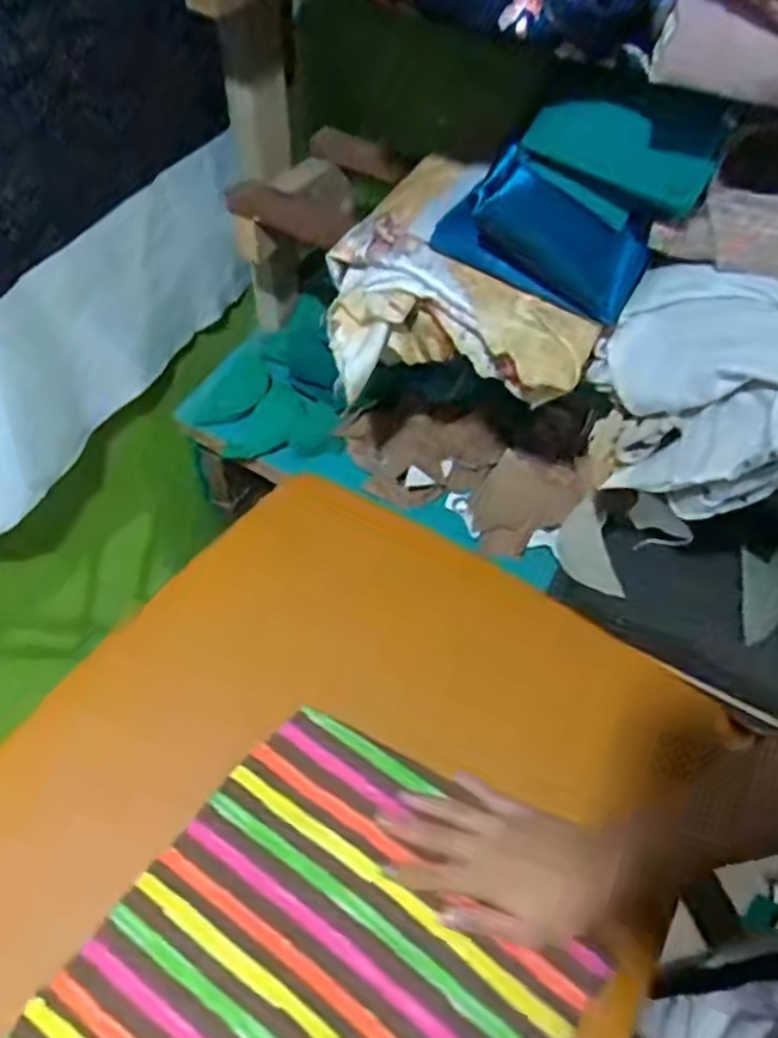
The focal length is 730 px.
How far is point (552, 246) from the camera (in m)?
0.551
